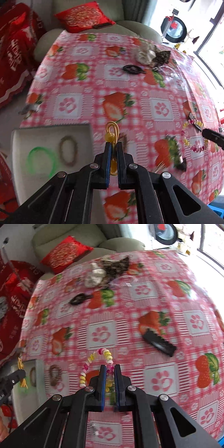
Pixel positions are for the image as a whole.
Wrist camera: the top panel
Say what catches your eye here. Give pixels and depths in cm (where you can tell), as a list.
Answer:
- white tray (51, 133): 21.1 cm
- pink strawberry tablecloth (130, 86): 29.7 cm
- red cushion (83, 16)
- brown bead bracelet (68, 150)
- green bangle (41, 160)
- black hair tie (132, 70)

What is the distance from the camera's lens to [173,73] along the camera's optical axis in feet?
1.188

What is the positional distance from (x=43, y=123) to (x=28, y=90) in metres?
0.953

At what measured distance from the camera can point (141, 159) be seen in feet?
0.712

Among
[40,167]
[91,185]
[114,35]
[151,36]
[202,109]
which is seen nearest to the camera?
[91,185]

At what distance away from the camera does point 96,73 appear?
0.999 feet

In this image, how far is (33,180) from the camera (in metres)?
0.158

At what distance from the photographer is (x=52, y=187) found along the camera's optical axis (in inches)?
1.86

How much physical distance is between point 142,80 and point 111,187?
30.6 cm

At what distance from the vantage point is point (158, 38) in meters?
0.656

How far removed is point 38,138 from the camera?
0.203 m

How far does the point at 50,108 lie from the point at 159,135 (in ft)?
0.953

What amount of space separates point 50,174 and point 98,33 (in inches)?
22.96

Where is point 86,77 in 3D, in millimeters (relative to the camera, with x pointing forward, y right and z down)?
(295, -74, -101)

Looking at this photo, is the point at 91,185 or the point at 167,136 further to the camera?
the point at 167,136

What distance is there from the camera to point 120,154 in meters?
0.090

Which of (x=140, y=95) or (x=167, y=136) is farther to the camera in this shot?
(x=140, y=95)

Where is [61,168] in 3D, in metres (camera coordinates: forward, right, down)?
(0.183, -0.108, 0.117)
